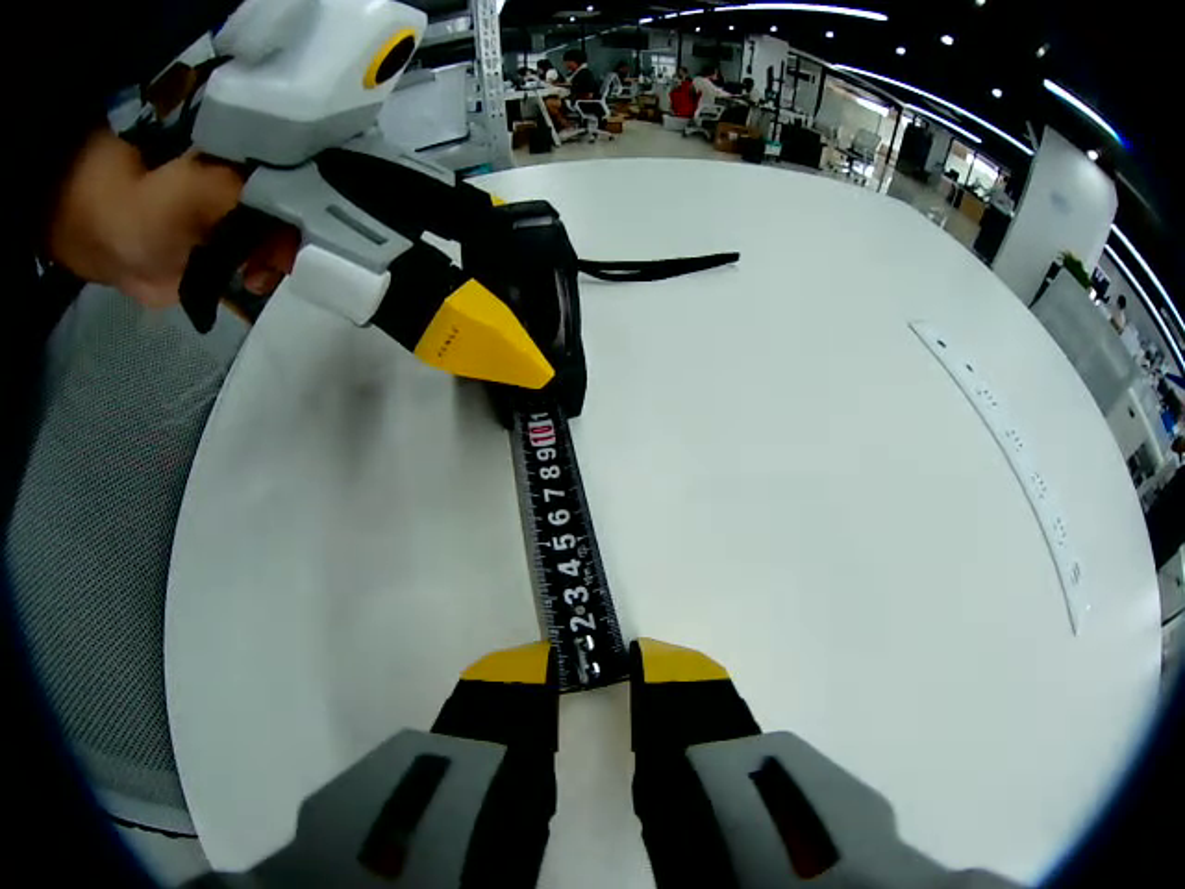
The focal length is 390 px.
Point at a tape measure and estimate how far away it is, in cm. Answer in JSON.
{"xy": [578, 615], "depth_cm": 11.6}
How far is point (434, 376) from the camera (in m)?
0.197
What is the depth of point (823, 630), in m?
0.123
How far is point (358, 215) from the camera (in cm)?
9.1
